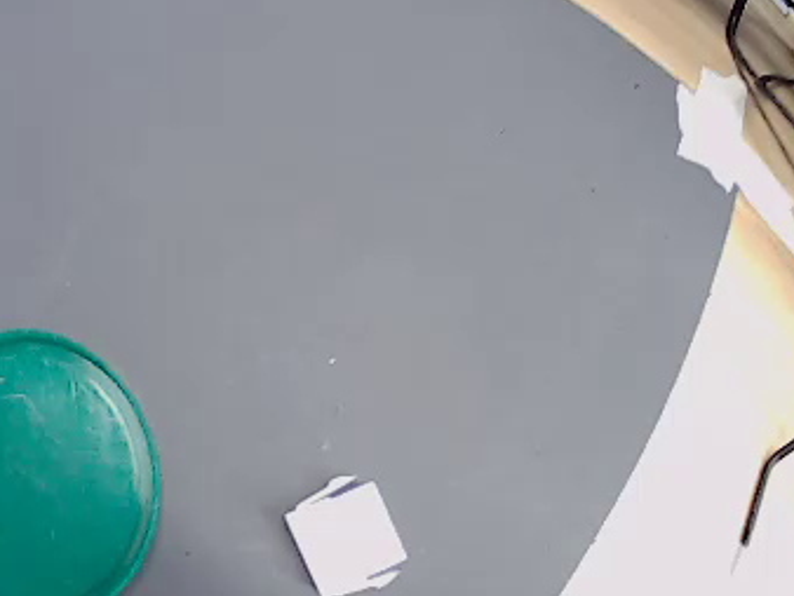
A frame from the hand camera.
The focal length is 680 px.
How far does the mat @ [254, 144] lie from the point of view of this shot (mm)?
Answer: approximately 193 mm
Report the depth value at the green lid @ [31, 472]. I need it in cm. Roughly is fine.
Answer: approximately 17 cm
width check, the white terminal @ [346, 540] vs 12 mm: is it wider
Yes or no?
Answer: yes
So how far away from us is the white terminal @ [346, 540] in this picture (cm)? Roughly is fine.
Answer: approximately 16 cm
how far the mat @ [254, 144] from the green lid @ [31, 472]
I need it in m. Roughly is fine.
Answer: approximately 0.12 m
